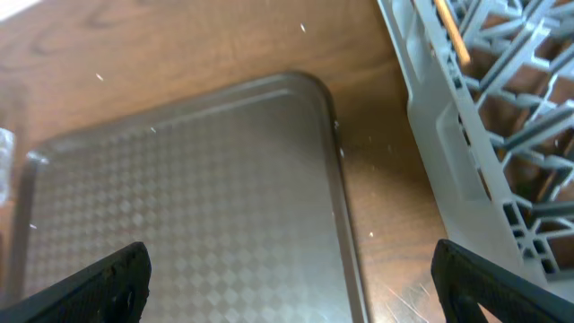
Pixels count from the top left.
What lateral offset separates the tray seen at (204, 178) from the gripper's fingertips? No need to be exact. Left 88 mm
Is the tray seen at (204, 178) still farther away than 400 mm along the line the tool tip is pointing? No
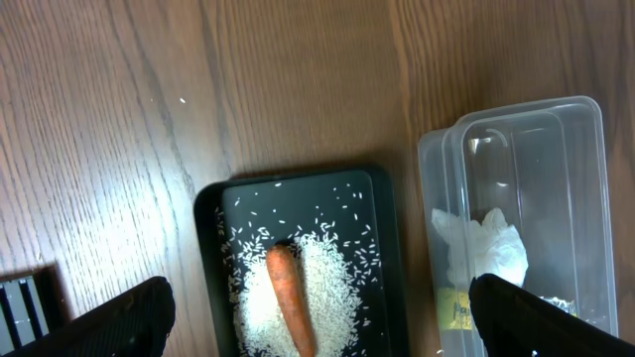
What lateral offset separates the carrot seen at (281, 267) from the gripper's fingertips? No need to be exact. Left 37 mm
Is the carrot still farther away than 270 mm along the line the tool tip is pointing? No
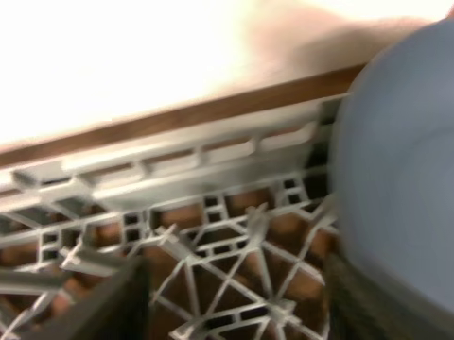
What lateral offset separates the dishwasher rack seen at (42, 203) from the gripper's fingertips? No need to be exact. Left 132 mm
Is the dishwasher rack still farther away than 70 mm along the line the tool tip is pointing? Yes
